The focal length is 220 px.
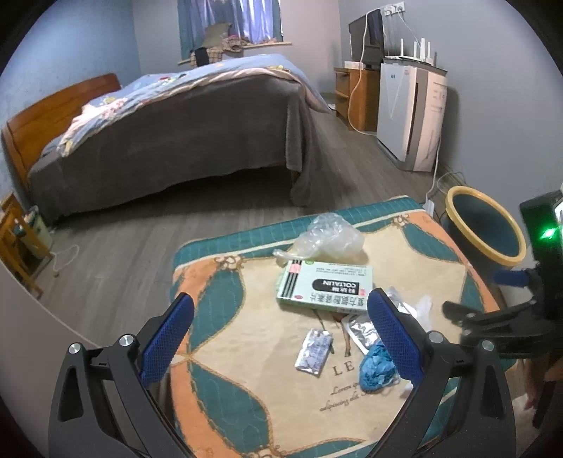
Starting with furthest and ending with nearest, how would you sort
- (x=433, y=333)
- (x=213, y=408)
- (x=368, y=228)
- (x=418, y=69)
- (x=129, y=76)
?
(x=129, y=76) > (x=418, y=69) > (x=368, y=228) > (x=213, y=408) > (x=433, y=333)

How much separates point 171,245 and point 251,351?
612 mm

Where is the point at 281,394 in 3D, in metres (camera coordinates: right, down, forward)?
(-0.001, 0.188, 0.202)

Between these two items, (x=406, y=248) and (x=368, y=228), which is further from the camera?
(x=368, y=228)

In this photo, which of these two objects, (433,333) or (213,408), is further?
(213,408)

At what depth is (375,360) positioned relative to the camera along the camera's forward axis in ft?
0.64

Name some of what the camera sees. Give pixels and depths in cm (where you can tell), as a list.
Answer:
- wooden cabinet (355, 95): 127.2 cm
- box (325, 287): 28.0 cm
- wooden stand (30, 237)
- grey cover (169, 130): 67.0 cm
- white appliance (409, 112): 78.2 cm

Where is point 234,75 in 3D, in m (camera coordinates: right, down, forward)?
(-0.160, -0.527, 0.577)

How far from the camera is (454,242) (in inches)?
13.81

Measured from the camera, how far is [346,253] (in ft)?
1.03

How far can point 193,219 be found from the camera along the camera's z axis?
0.81 meters

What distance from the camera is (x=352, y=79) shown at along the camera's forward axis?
1194 millimetres

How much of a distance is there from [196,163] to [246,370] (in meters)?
0.74

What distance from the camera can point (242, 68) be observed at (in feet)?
1.89

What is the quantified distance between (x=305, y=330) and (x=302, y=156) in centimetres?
59.5

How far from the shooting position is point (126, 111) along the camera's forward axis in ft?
2.00

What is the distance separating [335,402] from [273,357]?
0.10m

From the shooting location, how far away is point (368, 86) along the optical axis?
3.944 feet
